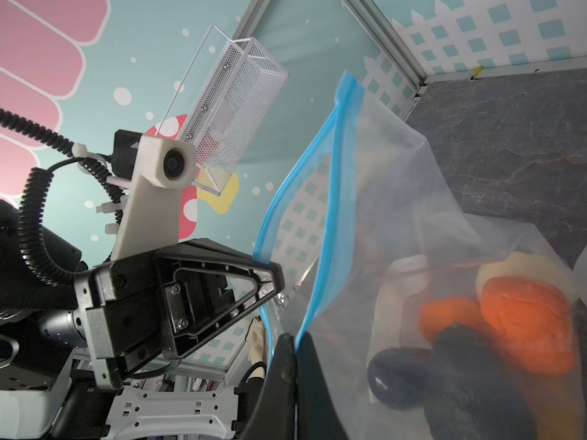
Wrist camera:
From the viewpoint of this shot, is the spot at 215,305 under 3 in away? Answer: no
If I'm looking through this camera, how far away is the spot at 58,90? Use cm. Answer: 46.0
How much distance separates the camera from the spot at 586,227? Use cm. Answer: 28.9
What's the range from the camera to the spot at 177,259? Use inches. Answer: 6.2
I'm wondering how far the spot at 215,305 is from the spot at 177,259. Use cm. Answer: 4.4
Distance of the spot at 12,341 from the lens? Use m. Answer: 0.183
